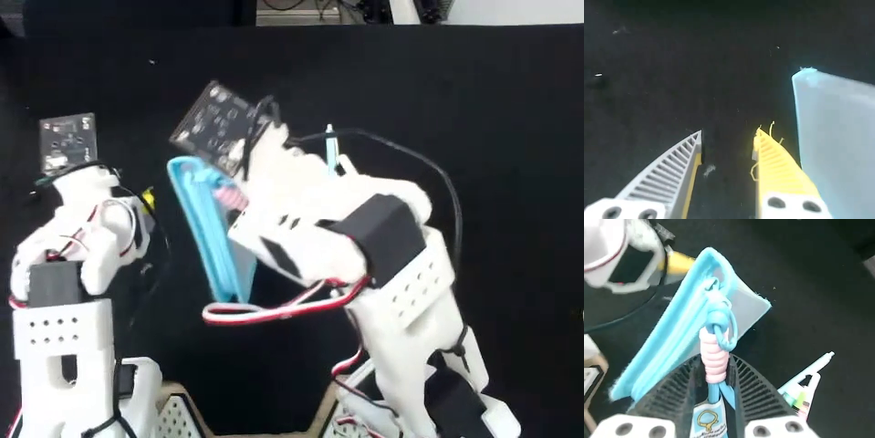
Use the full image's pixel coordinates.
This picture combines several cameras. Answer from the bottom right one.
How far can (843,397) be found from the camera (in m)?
0.351

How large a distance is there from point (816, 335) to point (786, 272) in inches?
4.92

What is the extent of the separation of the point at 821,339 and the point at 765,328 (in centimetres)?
10.4

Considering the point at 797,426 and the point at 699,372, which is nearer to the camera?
the point at 797,426

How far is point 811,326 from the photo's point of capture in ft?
1.200

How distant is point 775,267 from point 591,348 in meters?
0.321

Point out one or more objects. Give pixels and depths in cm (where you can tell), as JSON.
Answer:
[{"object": "pens", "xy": [801, 389], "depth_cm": 32.0}, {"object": "pink cord", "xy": [714, 353]}]

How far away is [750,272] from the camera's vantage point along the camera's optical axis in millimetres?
365

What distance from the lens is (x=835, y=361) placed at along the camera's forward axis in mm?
361

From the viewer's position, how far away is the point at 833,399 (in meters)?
0.348

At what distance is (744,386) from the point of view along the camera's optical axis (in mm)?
101

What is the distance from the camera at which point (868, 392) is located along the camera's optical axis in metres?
0.360

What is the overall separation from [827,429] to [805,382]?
0.268 ft

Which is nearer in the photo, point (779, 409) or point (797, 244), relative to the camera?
point (779, 409)

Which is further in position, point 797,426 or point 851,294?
point 851,294

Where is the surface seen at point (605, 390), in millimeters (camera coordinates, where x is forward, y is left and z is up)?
(293, 171, -91)

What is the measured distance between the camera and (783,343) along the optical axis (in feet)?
1.153

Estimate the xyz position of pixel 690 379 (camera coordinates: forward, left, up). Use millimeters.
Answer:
(103, 18, -27)
